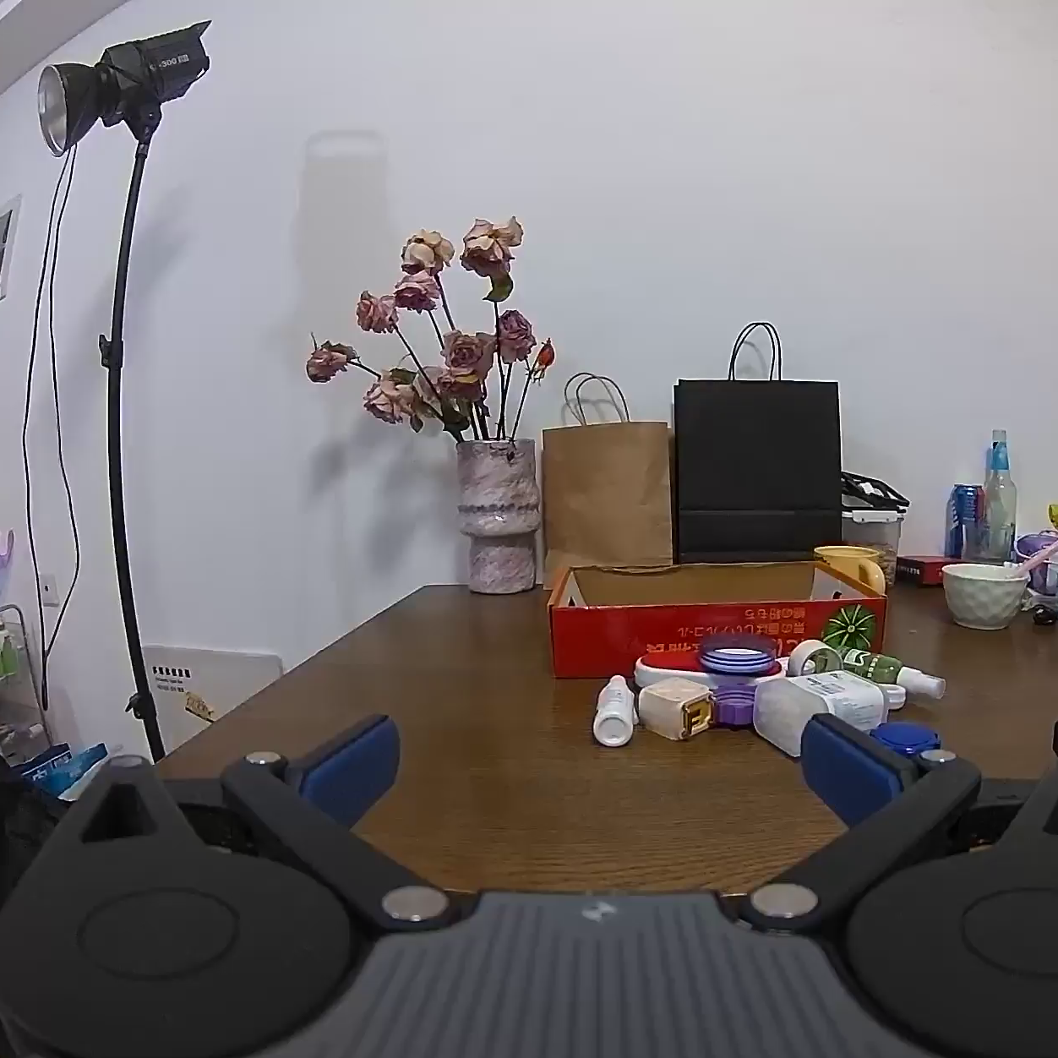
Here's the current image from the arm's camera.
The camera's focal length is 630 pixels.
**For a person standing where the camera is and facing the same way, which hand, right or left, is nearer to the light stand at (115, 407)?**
left

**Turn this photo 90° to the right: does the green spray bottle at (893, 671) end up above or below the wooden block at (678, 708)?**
below

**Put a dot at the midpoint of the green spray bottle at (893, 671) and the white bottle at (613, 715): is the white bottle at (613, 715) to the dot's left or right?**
left

